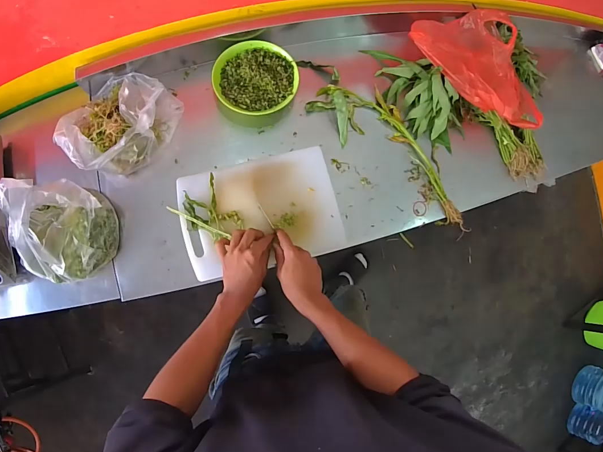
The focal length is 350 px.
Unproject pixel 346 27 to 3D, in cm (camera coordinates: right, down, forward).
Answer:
(12.6, -49.1, 76.6)

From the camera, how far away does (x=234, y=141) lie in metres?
0.700

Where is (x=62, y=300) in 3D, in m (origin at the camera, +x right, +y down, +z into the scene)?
(-0.505, 0.170, 0.609)

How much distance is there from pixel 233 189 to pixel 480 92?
0.574 metres

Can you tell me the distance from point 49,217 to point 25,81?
340 mm

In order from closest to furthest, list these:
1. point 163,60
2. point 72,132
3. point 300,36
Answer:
1. point 72,132
2. point 163,60
3. point 300,36

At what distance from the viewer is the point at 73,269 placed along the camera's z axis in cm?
59.8

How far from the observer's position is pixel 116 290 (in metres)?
0.633

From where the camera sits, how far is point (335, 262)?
1495 millimetres

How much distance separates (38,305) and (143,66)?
0.605 m

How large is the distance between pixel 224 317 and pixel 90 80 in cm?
63.8

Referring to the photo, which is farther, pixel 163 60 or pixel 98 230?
pixel 163 60

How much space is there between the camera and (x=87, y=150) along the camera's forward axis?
58.7cm

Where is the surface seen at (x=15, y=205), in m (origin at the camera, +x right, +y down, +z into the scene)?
(-0.473, -0.028, 0.438)

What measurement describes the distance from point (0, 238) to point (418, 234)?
156.1 centimetres

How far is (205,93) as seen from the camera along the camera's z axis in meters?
0.706

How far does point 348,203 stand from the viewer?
714 mm

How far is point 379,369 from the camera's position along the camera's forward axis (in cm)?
45.4

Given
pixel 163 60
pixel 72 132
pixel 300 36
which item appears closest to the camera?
pixel 72 132

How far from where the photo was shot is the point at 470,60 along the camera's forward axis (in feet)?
2.273

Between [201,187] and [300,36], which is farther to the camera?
[300,36]

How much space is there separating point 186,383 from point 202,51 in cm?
68.6
